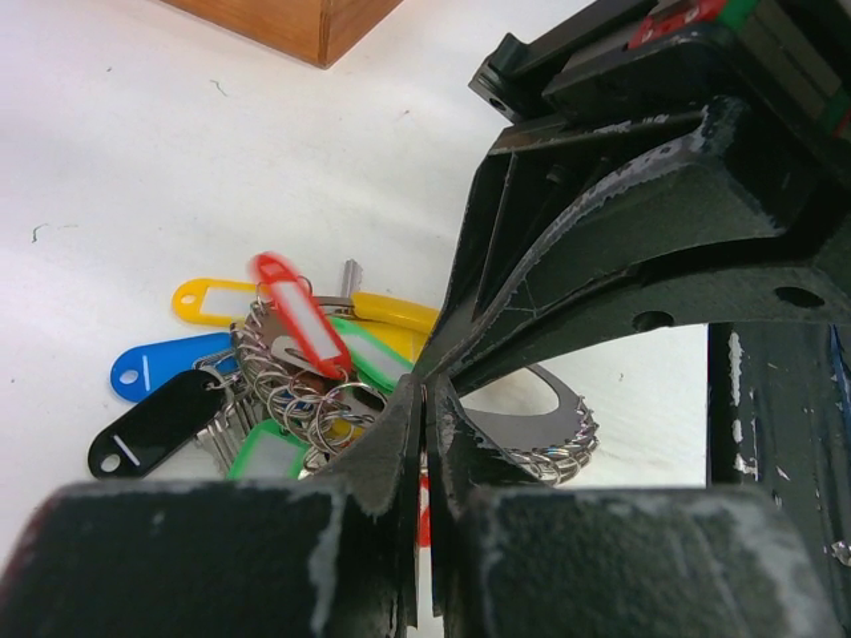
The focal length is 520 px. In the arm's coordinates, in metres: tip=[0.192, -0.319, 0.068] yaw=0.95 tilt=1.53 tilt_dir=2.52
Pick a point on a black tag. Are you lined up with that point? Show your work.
Black tag: at (164, 422)
Going straight down, the gripper lands at: (396, 462)
Error right in the image ≈ -0.082 m
Error up in the image ≈ 0.004 m
Image right, in the arm's axes = (cos(yaw), sin(yaw)) = (cos(0.95), sin(0.95)) = (0.582, 0.813)
Image up, in the arm's axes = (-sin(yaw), cos(yaw)) = (-0.813, 0.582)
Move = error right × image right + error up × image up = -0.082 × (0.582, 0.813) + 0.004 × (-0.813, 0.582) = (-0.051, -0.064) m
Goal = tip + move = (0.192, -0.319) + (-0.051, -0.064) = (0.141, -0.383) m
Distance to move = √((-0.051)² + (-0.064)²) = 0.082 m
Lined up (within 0.02 m)? 0.082 ≥ 0.02, so no
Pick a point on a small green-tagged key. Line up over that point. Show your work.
Small green-tagged key: at (376, 359)
Going straight down, the gripper lands at: (396, 462)
Error right in the image ≈ -0.012 m
Error up in the image ≈ 0.025 m
Image right, in the arm's axes = (cos(yaw), sin(yaw)) = (cos(0.95), sin(0.95)) = (0.582, 0.813)
Image up, in the arm's axes = (-sin(yaw), cos(yaw)) = (-0.813, 0.582)
Move = error right × image right + error up × image up = -0.012 × (0.582, 0.813) + 0.025 × (-0.813, 0.582) = (-0.027, 0.005) m
Goal = tip + move = (0.192, -0.319) + (-0.027, 0.005) = (0.165, -0.314) m
Distance to move = √((-0.027)² + 0.005²) = 0.027 m
Lined up to begin with (within 0.02 m)? 0.027 ≥ 0.02, so no
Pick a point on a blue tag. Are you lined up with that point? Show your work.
Blue tag: at (142, 368)
Going straight down, the gripper lands at: (396, 462)
Error right in the image ≈ -0.095 m
Error up in the image ≈ 0.025 m
Image right, in the arm's axes = (cos(yaw), sin(yaw)) = (cos(0.95), sin(0.95)) = (0.582, 0.813)
Image up, in the arm's axes = (-sin(yaw), cos(yaw)) = (-0.813, 0.582)
Move = error right × image right + error up × image up = -0.095 × (0.582, 0.813) + 0.025 × (-0.813, 0.582) = (-0.076, -0.063) m
Goal = tip + move = (0.192, -0.319) + (-0.076, -0.063) = (0.116, -0.382) m
Distance to move = √((-0.076)² + (-0.063)²) = 0.099 m
Lined up (within 0.02 m)? 0.099 ≥ 0.02, so no
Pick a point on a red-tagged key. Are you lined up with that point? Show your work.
Red-tagged key: at (297, 309)
Going straight down, the gripper lands at: (396, 462)
Error right in the image ≈ -0.041 m
Error up in the image ≈ 0.035 m
Image right, in the arm's axes = (cos(yaw), sin(yaw)) = (cos(0.95), sin(0.95)) = (0.582, 0.813)
Image up, in the arm's axes = (-sin(yaw), cos(yaw)) = (-0.813, 0.582)
Move = error right × image right + error up × image up = -0.041 × (0.582, 0.813) + 0.035 × (-0.813, 0.582) = (-0.052, -0.013) m
Goal = tip + move = (0.192, -0.319) + (-0.052, -0.013) = (0.140, -0.332) m
Distance to move = √((-0.052)² + (-0.013)²) = 0.054 m
Lined up (within 0.02 m)? 0.054 ≥ 0.02, so no
